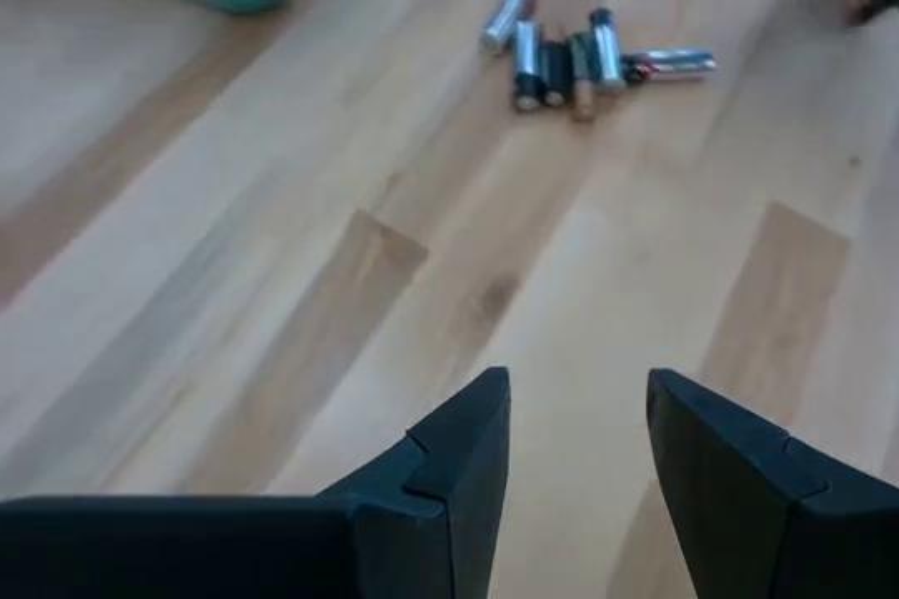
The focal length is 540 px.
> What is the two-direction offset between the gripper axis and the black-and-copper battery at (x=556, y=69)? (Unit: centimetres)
You'd move 0.2 cm to the right and 7.5 cm up.
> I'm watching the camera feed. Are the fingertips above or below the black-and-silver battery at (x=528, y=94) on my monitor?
The fingertips appear below the black-and-silver battery at (x=528, y=94) in the photo.
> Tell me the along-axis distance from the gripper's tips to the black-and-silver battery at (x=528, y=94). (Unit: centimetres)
18.9 cm along the approach axis.
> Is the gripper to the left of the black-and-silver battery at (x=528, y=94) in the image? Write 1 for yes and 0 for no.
0
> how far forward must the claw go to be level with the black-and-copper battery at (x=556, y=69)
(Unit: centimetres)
Roughly 20.1 cm ahead of the tips.
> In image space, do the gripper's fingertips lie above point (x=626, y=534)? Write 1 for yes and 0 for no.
1.
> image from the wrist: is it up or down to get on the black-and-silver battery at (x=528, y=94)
Up from the camera's view.
